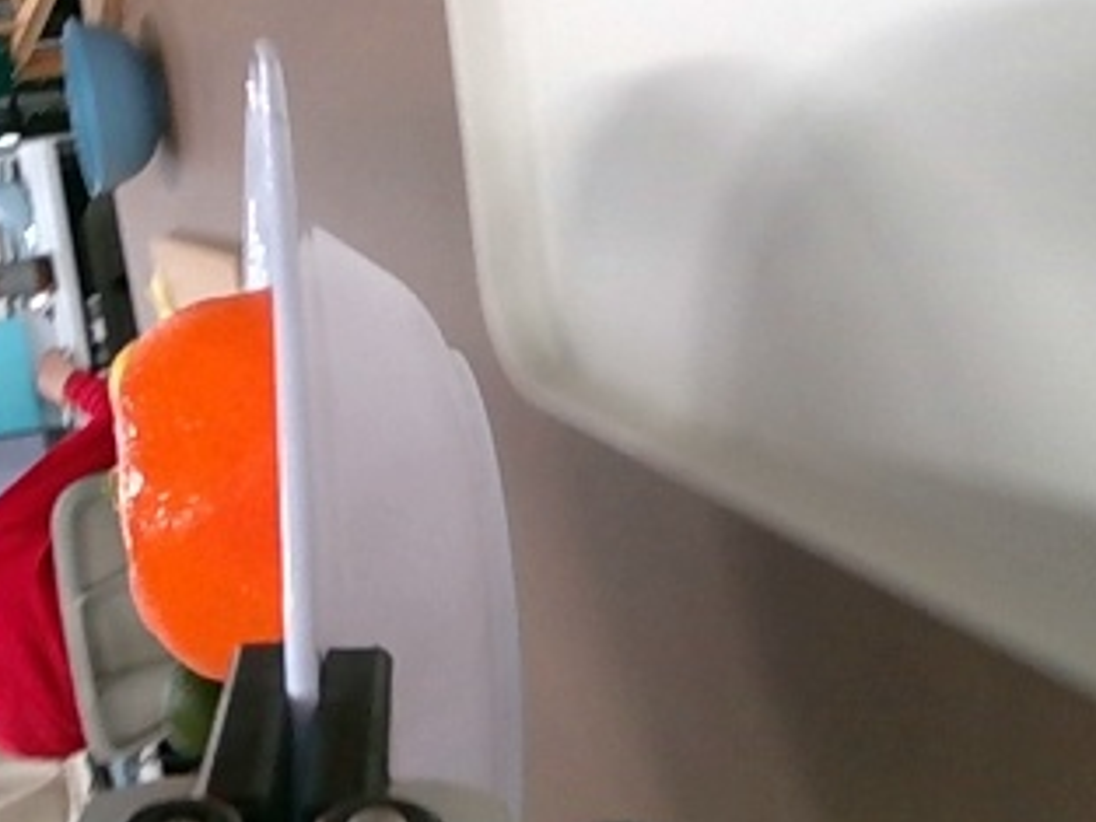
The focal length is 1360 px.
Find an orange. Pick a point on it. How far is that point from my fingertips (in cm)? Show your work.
Where the fingertips would meet: at (315, 714), depth ≈ 16.4 cm
Orange: at (197, 400), depth ≈ 23.9 cm
Ahead = object depth - fingertip depth = 23.9 - 16.4 = 7.5 cm
Right of the fingertips ≈ -2.5 cm
Down from the fingertips ≈ -2.8 cm
Distance = √(ahead² + right² + down²) = √(7.5² + (-2.5)² + (-2.8)²) = 8.4 cm
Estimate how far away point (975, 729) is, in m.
0.265
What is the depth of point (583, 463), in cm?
42.0
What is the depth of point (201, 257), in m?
0.890
